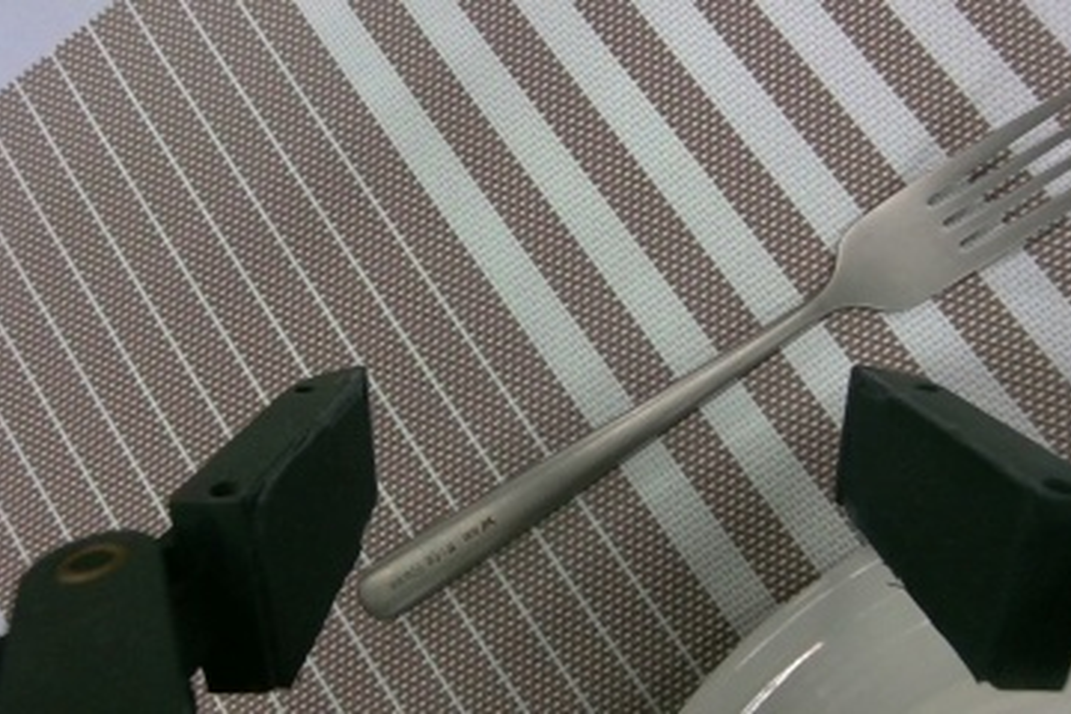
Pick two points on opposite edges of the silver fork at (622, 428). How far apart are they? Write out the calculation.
True size ≈ 17.8 cm
Opposite edges: (361, 592), (1017, 182)
Size in pixels = sqrt((1017 - 361)^2 + (592 - 182)^2) = 774 px
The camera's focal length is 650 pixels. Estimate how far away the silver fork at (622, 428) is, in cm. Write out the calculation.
Distance from the camera = focal length * true size / size in pixels = 650 * 17.8 / 774 = 14.9 cm
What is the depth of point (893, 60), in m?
0.15
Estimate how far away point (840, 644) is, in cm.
11.0
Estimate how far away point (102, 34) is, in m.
0.18
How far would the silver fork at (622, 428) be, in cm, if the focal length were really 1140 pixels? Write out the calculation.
Distance from the camera = focal length * true size / size in pixels = 1140 * 17.8 / 774 = 26.2 cm
